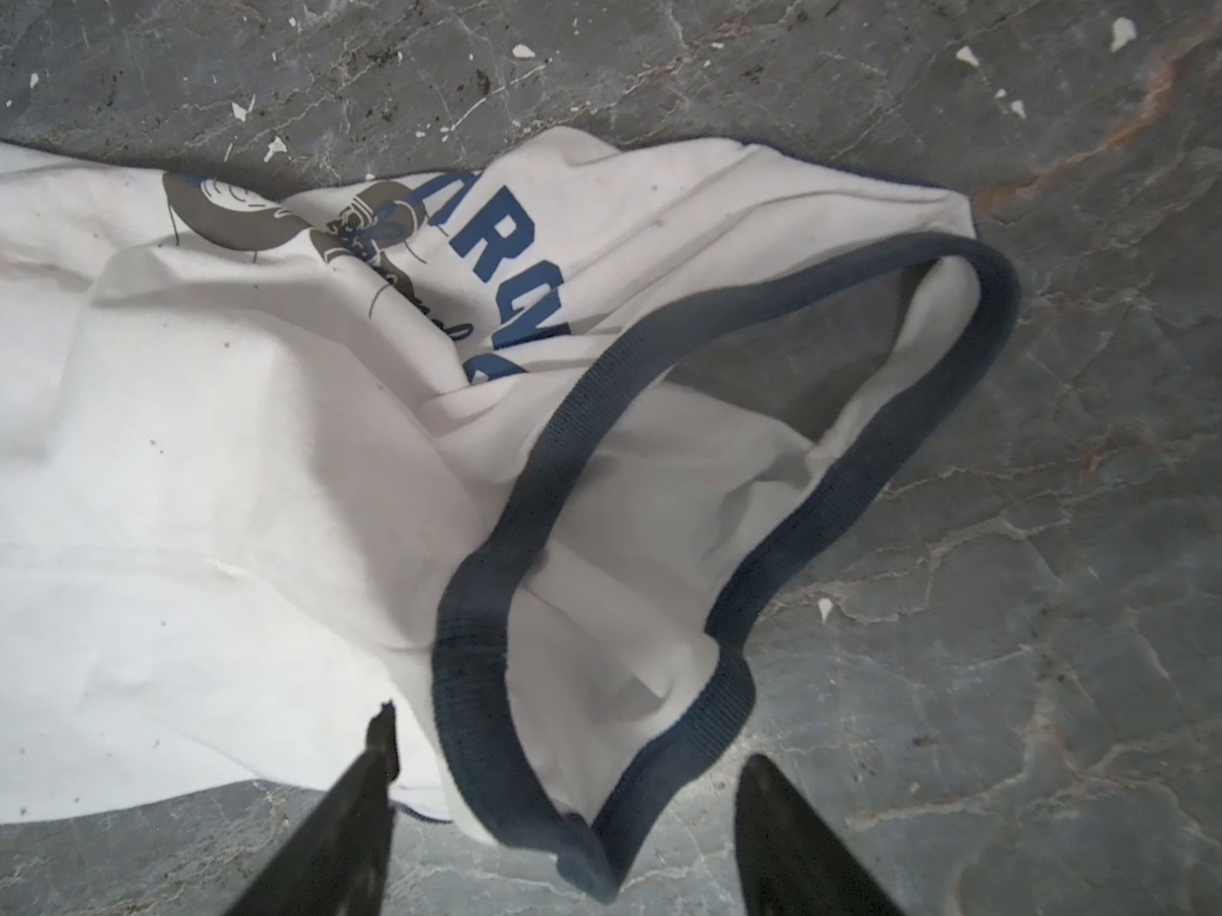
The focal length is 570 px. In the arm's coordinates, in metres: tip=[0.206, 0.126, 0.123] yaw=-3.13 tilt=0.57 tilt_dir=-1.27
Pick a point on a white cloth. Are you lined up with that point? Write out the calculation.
White cloth: at (170, 414)
Going straight down, the gripper lands at: (618, 625)
Offset right in the picture ≈ -0.133 m
Offset up in the picture ≈ 0.069 m
Picture right, in the arm's axes = (cos(yaw), sin(yaw)) = (cos(-3.13), sin(-3.13)) = (-1.000, -0.012)
Picture up, in the arm's axes = (-sin(yaw), cos(yaw)) = (0.012, -1.000)
Move = offset right * picture right + offset up * picture up = -0.133 * (-1.000, -0.012) + 0.069 * (0.012, -1.000) = (0.134, -0.067) m
New position = tip + move = (0.206, 0.126) + (0.134, -0.067) = (0.340, 0.059) m
Length of the move = sqrt(0.134^2 + (-0.067)^2) = 0.150 m
Lined up (within 0.02 m)? 0.150 >= 0.02, so no
